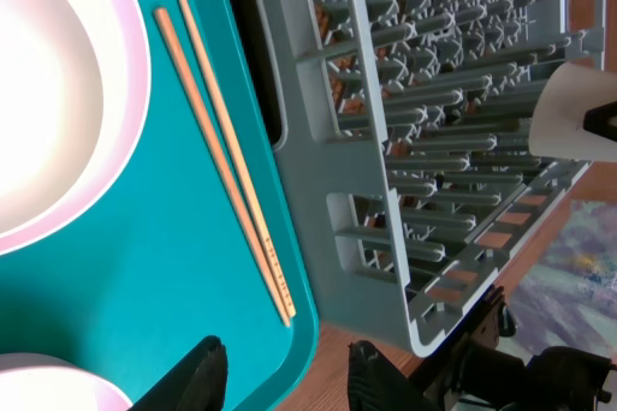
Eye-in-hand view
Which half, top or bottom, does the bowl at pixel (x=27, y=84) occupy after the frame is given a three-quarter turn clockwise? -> bottom
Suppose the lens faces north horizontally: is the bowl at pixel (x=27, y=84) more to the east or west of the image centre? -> west
